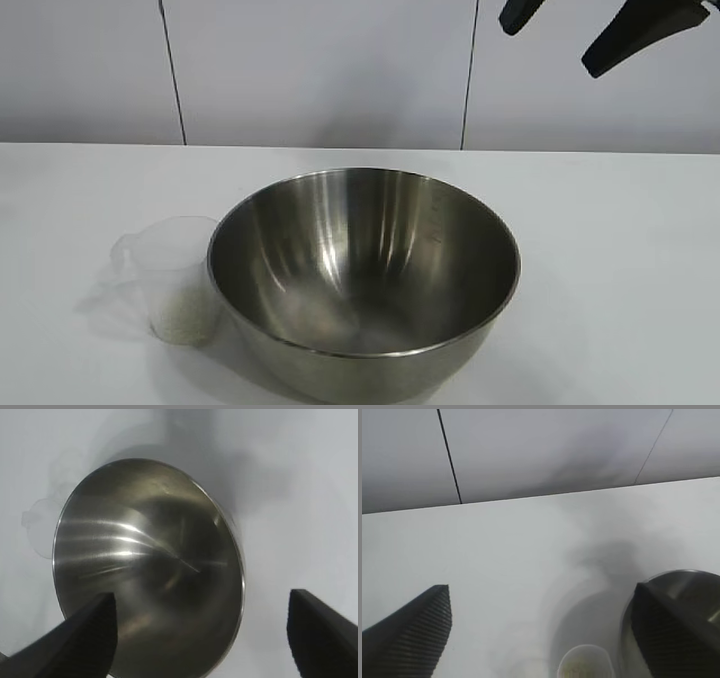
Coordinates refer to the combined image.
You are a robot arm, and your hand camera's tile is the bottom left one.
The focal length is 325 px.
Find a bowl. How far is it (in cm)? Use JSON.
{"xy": [150, 570], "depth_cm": 37.4}
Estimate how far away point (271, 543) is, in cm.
33.5
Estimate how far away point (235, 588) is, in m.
0.315
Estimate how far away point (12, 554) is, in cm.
48.2
